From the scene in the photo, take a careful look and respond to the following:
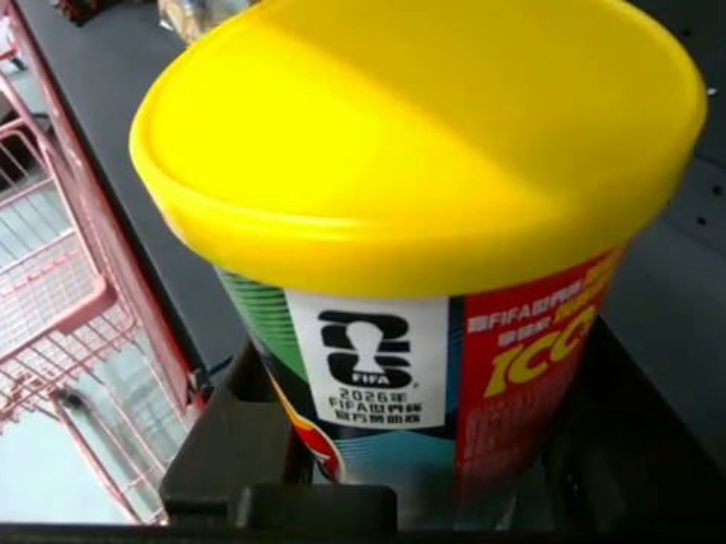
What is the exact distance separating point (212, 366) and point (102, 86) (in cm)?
41.5

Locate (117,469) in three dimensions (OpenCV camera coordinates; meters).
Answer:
(-0.579, 0.468, 1.189)

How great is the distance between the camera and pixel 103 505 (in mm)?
1151

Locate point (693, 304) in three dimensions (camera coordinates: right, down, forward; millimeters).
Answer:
(176, 18, 258)

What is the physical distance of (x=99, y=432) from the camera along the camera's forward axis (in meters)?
1.26

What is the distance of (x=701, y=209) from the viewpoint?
278 mm

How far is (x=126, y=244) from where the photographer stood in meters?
0.36

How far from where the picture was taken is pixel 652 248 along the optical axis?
0.29m

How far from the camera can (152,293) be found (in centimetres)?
33.1

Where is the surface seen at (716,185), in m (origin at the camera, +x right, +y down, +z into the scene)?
(0.193, -0.047, 0.264)

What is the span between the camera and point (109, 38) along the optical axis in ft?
2.08

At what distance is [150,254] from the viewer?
346mm

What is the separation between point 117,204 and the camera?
40.0 cm

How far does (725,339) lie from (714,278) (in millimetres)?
41

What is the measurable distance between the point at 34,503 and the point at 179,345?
1201 millimetres

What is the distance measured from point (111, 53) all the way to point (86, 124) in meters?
0.17

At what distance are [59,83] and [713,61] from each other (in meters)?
0.62

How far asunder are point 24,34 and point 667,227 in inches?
31.77
